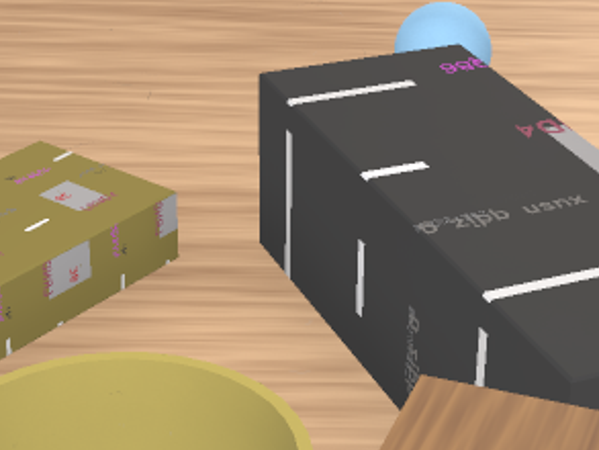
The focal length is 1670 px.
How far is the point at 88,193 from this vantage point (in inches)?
21.78

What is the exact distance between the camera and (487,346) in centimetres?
42.6

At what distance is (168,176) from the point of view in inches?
24.54

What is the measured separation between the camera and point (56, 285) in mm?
521

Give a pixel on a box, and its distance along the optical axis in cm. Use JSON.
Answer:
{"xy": [11, 248], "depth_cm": 52.0}

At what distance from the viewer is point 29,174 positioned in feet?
1.85

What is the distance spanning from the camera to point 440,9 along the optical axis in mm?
671

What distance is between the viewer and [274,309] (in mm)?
540
